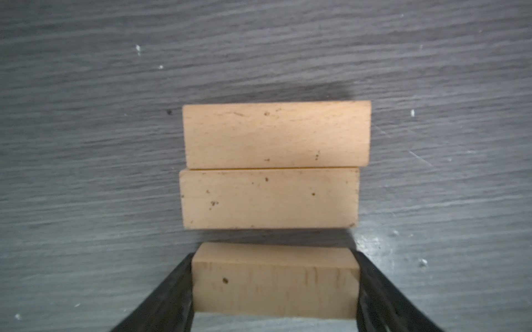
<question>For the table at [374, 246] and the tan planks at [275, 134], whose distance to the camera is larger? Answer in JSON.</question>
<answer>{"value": "table"}</answer>
